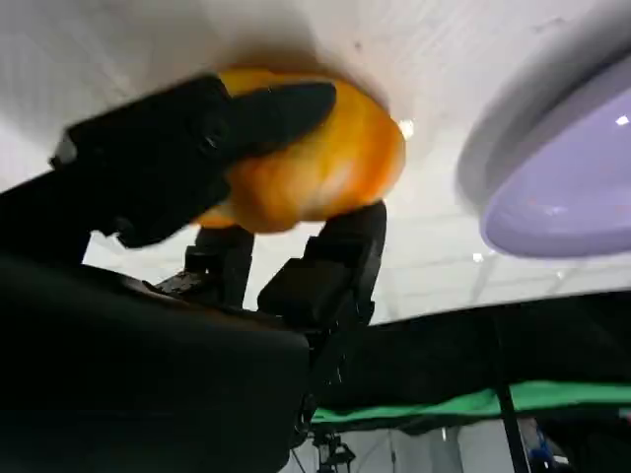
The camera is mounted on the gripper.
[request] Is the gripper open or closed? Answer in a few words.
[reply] Closed around an object
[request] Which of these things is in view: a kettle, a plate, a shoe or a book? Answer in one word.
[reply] Plate
[request] Estimate the distance between the camera and the lilac plate at x=571, y=187. Answer in inches.
[reply] 8.6
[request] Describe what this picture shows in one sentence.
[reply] A black robotic hand holds a rounded orange-yellow object that looks like a bread roll over a white surface, with a lilac plate to the right.
